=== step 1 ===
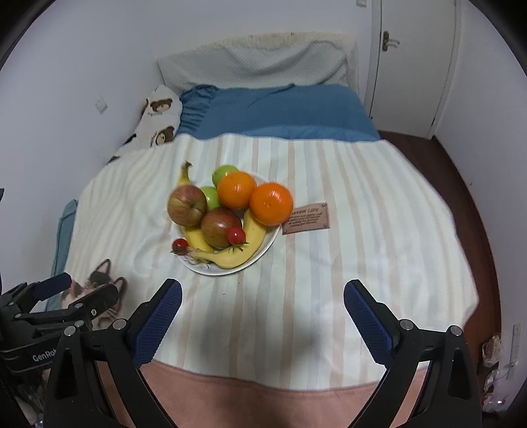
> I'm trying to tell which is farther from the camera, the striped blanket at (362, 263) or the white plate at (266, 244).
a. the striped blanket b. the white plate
b.
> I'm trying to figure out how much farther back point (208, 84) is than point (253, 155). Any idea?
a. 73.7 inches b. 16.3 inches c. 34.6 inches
c.
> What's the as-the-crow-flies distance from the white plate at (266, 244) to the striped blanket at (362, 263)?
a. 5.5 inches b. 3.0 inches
a.
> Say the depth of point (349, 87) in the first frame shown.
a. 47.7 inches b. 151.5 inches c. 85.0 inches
a.
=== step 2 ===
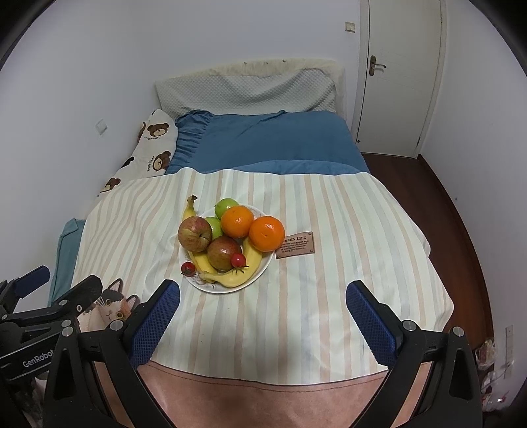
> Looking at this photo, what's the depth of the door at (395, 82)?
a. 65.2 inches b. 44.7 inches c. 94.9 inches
b.
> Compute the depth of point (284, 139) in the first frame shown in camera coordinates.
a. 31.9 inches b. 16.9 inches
b.
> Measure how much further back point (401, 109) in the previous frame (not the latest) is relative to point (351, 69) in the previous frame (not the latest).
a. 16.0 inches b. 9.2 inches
b.
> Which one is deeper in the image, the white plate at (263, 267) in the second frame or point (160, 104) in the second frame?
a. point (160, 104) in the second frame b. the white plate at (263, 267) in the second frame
a.
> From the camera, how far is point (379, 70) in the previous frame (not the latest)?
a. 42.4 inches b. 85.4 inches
a.
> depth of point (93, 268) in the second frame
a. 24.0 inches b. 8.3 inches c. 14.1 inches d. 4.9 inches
c.
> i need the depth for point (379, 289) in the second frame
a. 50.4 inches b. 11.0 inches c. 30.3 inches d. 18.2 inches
b.
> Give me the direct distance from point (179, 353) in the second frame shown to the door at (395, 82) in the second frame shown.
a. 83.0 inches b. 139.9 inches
a.
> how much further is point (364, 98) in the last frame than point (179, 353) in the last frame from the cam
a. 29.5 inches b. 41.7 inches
b.
